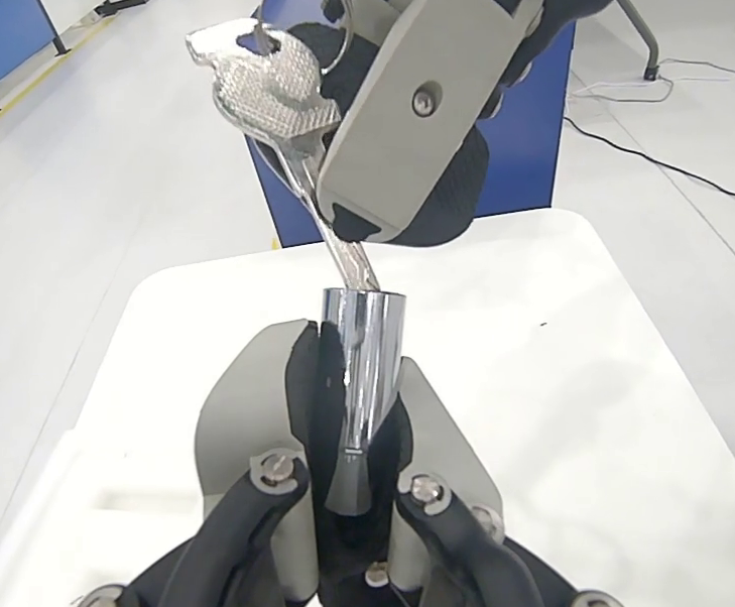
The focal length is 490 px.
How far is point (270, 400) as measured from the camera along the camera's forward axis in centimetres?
9.3

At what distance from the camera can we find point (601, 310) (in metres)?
0.50

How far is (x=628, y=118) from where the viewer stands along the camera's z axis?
2.07 m

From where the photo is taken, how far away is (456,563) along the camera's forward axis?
72 millimetres

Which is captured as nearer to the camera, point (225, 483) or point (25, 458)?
point (225, 483)

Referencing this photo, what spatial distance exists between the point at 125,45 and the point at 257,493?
513.5 cm

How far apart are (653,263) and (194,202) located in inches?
68.08

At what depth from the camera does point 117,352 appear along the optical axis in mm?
563

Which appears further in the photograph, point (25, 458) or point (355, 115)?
point (25, 458)

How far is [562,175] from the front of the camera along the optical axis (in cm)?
183.6

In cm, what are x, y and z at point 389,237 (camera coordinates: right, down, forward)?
(0.5, -1.4, 10.8)

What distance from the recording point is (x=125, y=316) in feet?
2.02

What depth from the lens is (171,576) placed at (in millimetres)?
68

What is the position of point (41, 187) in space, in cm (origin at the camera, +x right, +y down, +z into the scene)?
(-167.4, -60.4, 247.5)

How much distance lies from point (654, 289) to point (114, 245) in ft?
6.26

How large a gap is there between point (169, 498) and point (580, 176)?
5.987 ft

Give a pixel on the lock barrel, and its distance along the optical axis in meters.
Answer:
(367, 335), 0.099 meters

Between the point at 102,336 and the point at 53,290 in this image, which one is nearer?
the point at 102,336

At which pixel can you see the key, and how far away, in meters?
(266,90), 0.113 meters
